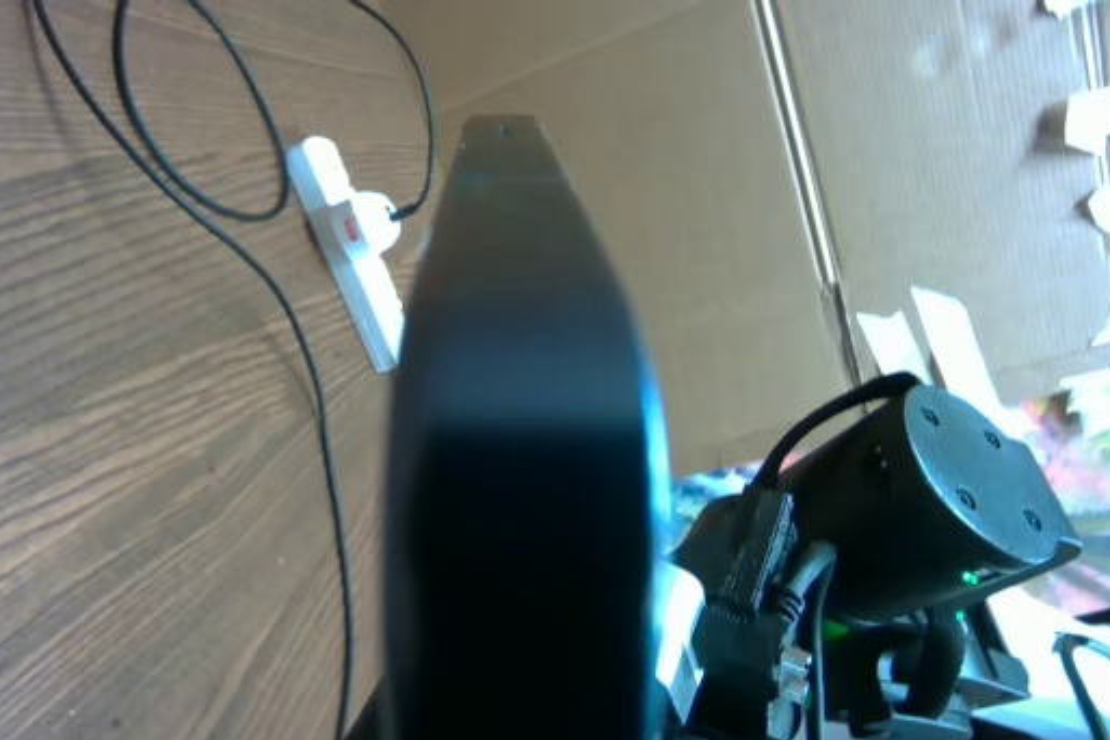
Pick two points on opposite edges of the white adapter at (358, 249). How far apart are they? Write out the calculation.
Physical size ≈ 6.6 cm
Endpoints: (329, 263), (400, 231)
Apparent size = √((400 - 329)² + (263 - 231)²) = 78 px
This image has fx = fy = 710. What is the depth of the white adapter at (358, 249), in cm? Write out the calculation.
Depth = focal length × physical size / apparent size = 710 × 6.6 / 78 = 60.1 cm
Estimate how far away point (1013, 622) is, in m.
0.298
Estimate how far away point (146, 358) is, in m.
0.385
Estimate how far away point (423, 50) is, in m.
0.912
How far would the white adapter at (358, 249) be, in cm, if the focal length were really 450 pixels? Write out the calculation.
Depth = focal length × physical size / apparent size = 450 × 6.6 / 78 = 38.1 cm
